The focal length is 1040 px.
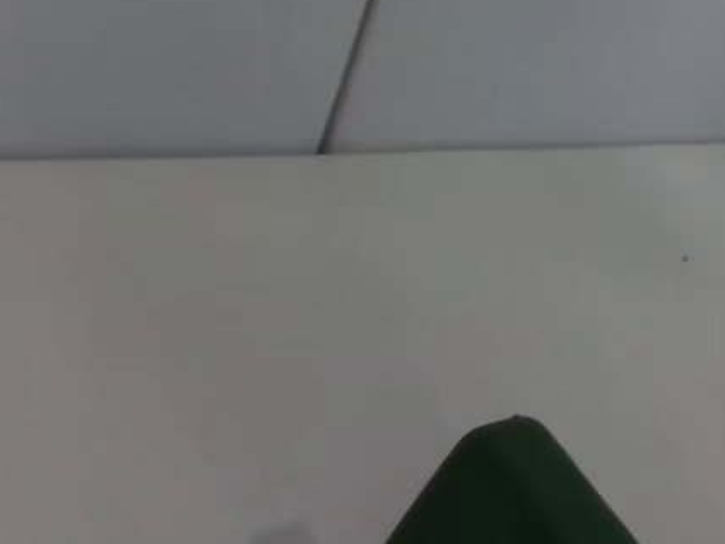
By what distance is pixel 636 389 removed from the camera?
341mm

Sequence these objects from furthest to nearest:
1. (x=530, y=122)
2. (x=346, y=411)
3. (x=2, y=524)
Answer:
1. (x=530, y=122)
2. (x=346, y=411)
3. (x=2, y=524)

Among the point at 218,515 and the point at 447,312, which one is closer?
the point at 218,515

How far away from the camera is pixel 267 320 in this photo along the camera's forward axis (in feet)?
1.036

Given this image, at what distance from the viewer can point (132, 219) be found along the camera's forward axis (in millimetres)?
330

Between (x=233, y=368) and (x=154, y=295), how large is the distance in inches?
1.34

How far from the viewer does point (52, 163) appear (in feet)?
1.108

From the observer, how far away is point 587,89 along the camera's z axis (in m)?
0.412

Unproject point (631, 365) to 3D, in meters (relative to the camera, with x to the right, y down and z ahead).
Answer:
(0.091, 0.032, 0.350)

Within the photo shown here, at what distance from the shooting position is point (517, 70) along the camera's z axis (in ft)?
1.274

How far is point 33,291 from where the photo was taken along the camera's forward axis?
298 millimetres

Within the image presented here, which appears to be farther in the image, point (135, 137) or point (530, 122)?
point (530, 122)

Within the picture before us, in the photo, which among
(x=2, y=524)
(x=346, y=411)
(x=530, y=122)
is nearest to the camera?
(x=2, y=524)

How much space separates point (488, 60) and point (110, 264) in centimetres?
15.6

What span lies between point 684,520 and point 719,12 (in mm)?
208

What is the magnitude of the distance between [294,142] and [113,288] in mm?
98

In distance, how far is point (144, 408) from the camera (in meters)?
0.280

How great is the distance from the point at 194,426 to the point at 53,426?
0.113ft

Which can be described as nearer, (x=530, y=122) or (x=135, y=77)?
(x=135, y=77)

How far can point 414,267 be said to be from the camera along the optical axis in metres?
0.353

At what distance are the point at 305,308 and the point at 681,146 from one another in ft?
0.753

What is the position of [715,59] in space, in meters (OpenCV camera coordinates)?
(0.148, -0.089, 0.427)

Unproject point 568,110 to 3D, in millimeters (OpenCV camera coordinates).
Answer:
(84, -66, 417)
